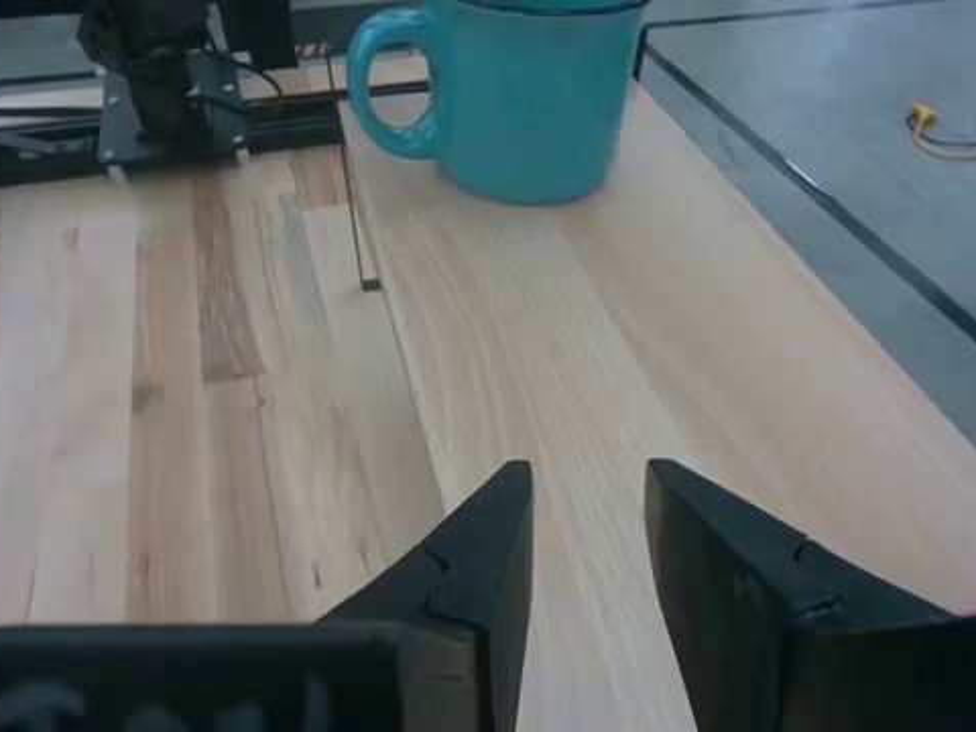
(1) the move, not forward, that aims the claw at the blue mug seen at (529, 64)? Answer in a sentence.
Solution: The move is 0.9 cm to the left and 7.9 cm up.
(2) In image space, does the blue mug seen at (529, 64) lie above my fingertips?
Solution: Yes.
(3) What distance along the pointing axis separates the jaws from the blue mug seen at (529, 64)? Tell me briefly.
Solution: Estimated 21.8 cm.
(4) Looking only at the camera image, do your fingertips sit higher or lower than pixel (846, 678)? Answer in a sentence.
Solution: The fingertips are higher in the camera image.
